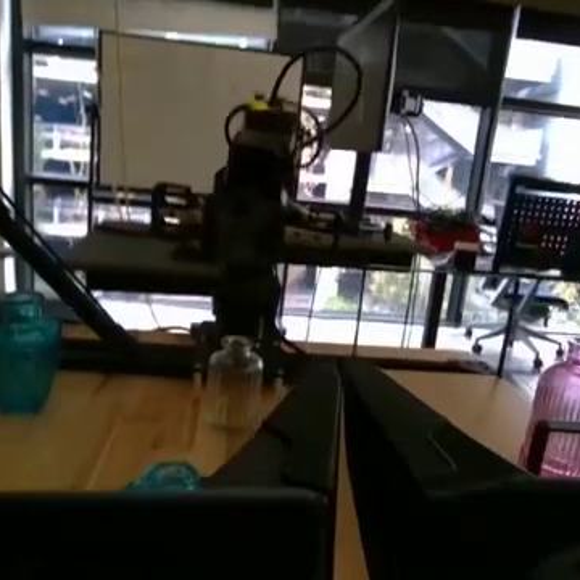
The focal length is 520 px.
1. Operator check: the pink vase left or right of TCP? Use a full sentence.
From the hand's current position, the pink vase is to the right.
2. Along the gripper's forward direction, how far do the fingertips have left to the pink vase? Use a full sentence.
The axial distance from the jaws to the pink vase is 27.2 cm.
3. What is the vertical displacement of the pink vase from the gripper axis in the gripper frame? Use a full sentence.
According to the wrist camera, the pink vase sits relative to the claw's center line at 17.4 cm down.
